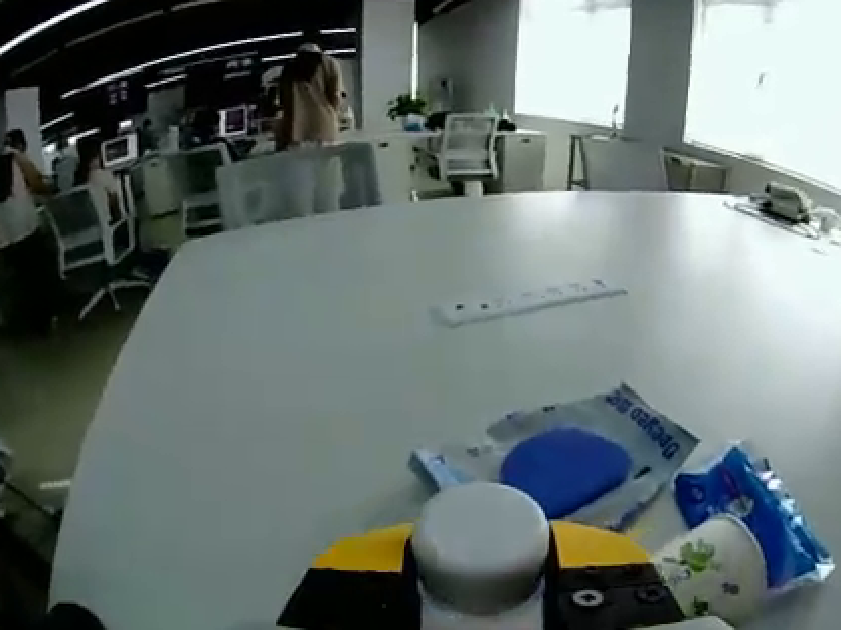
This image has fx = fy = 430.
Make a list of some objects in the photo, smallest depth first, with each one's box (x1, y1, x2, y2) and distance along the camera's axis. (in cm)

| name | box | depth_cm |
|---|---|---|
| paper cup | [654, 515, 767, 622] | 18.4 |
| blue snack bag | [674, 445, 835, 590] | 27.3 |
| blue oval object | [499, 429, 632, 519] | 30.9 |
| white power strip | [433, 280, 628, 326] | 54.7 |
| office chair | [217, 143, 380, 229] | 95.7 |
| office chair | [573, 135, 668, 191] | 152.1 |
| office chair | [181, 143, 231, 238] | 206.2 |
| computer monitor | [219, 105, 249, 137] | 249.6 |
| office chair | [431, 113, 499, 191] | 318.4 |
| green potted plant | [388, 93, 429, 131] | 326.3 |

